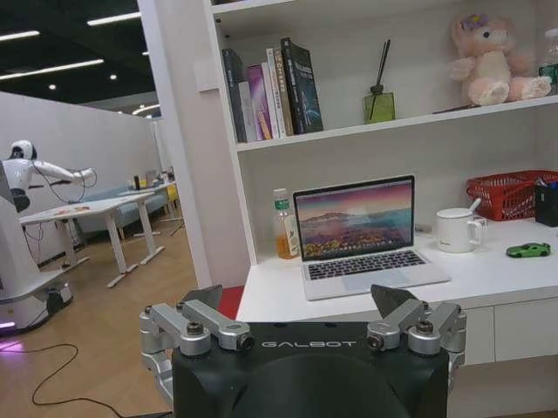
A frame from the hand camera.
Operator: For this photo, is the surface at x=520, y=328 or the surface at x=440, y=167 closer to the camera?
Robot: Looks like the surface at x=520, y=328.
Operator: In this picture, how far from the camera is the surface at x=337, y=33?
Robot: Estimated at 13.9 centimeters.
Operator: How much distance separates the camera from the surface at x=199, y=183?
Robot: 15.6 centimeters, roughly.
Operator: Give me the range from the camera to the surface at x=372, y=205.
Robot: Close to 14.8 centimeters.
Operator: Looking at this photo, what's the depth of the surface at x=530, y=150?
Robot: 14.6 centimeters or so.
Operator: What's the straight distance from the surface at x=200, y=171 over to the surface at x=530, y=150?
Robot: I get 13.9 centimeters.
